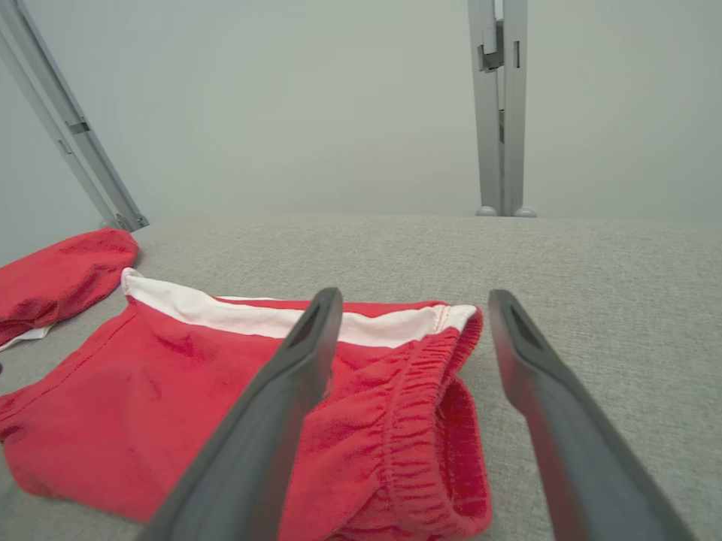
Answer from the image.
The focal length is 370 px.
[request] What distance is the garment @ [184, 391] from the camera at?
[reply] 0.244 meters
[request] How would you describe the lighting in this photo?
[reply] Soft and even
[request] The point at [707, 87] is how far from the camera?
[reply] 0.425 meters
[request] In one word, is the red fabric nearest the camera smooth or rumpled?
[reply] Rumpled
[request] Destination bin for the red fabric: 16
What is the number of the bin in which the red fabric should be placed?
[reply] Bin 16
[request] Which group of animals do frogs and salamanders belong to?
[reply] Frogs and salamanders are amphibians.
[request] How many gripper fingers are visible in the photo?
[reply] Two gripper fingers are visible.
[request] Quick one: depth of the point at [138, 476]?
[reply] 0.205 meters
